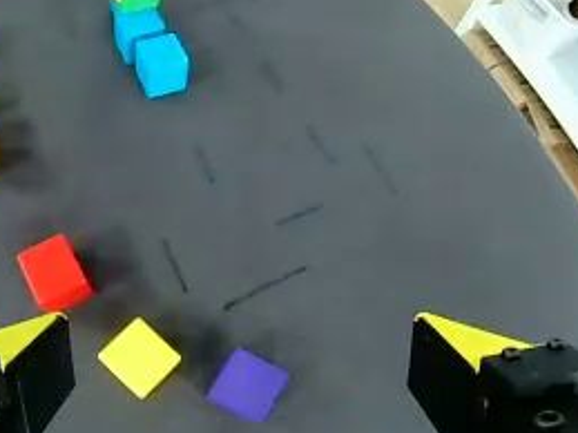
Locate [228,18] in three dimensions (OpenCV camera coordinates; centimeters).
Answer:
(-5.0, -16.5, 36.8)

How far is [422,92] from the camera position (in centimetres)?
38.2

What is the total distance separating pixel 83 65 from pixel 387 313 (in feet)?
0.91

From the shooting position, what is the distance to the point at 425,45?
16.16 inches

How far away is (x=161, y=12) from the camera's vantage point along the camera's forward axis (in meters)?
0.35

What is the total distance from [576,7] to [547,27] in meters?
0.17

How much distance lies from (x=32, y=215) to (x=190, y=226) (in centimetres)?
10.1

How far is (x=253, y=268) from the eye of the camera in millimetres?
284

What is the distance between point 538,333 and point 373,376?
14.0 centimetres

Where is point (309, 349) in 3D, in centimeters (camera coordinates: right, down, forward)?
(1.2, 7.9, 27.2)

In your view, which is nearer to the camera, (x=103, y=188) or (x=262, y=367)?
(x=262, y=367)

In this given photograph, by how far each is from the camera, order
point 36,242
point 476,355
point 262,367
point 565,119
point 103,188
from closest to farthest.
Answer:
1. point 476,355
2. point 262,367
3. point 36,242
4. point 103,188
5. point 565,119

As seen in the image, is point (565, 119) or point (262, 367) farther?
point (565, 119)

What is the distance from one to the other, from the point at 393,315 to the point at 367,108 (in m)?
0.16

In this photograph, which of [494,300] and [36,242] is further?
[494,300]

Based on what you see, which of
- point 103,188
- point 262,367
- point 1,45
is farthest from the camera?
point 1,45

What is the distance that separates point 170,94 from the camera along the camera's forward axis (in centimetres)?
32.2

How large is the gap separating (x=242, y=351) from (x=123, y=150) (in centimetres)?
15.4

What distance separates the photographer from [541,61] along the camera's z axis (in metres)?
1.37

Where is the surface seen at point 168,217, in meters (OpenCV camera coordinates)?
(-0.074, 0.001, 0.284)

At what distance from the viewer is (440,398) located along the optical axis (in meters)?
0.10

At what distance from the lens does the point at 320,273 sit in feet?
0.96

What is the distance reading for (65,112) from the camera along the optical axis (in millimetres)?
296
